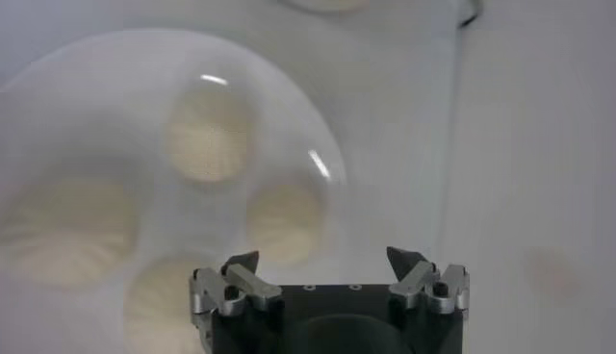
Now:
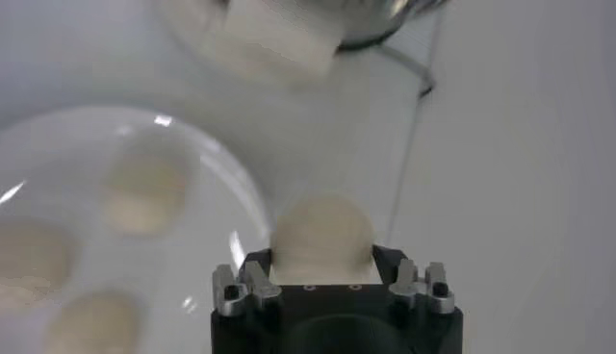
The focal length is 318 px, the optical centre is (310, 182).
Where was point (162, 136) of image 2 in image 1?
[222, 67]
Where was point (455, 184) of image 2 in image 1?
[524, 106]
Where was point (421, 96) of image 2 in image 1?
[462, 26]
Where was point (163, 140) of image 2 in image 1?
[223, 73]
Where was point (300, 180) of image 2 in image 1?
[361, 119]
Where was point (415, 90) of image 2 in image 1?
[454, 18]
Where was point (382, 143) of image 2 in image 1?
[432, 79]
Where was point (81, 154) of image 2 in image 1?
[134, 91]
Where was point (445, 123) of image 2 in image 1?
[498, 49]
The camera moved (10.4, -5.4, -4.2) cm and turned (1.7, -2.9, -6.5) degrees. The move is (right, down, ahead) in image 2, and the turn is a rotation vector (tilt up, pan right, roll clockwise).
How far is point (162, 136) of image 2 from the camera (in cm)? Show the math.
In image 1: (222, 67)
Lens distortion: small
Corrected for the turn = (222, 67) rotated by (-1.7, 2.9, 6.5) degrees = (253, 71)
Disparity in x = 253 - 162 = 91 px
Pixels from centre = 253 - 310 = -57 px
Depth = (focal length × move right - pixels from centre × move ahead) / disparity = (318 × 10.4 - (-57) × (-4.2)) / 91 = (3307.2 - 239.4) / 91 = 3067.8 / 91 = 33.7 cm
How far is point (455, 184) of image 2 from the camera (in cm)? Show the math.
In image 1: (524, 106)
Lens distortion: small
Corrected for the turn = (524, 106) rotated by (-1.7, 2.9, 6.5) degrees = (554, 140)
Disparity in x = 554 - 455 = 99 px
Pixels from centre = 554 - 310 = 244 px
Depth = (focal length × move right - pixels from centre × move ahead) / disparity = (318 × 10.4 - 244 × (-4.2)) / 99 = (3307.2 - (-1024.8)) / 99 = 4332 / 99 = 43.8 cm
